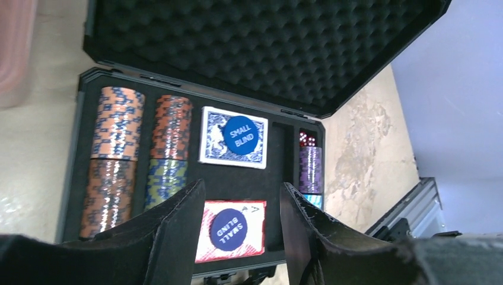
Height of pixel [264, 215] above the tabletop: 2.4 in.
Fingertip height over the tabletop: 7.9 in.
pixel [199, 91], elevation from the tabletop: 2.1 in.
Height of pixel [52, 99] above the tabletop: 0.0 in.
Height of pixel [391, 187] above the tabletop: 0.0 in.
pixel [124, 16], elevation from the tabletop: 3.1 in.
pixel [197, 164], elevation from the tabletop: 2.1 in.
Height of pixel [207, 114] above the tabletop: 2.3 in.
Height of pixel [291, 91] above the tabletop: 3.3 in.
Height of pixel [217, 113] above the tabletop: 2.3 in.
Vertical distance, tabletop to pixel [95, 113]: 2.0 in.
